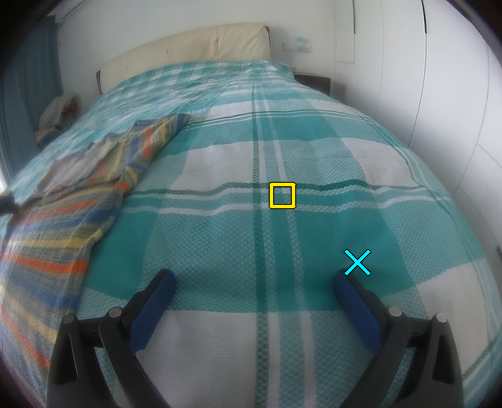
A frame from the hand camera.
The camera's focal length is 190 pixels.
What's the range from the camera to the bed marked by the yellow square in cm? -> 13.7cm
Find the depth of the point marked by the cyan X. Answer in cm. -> 9.9cm
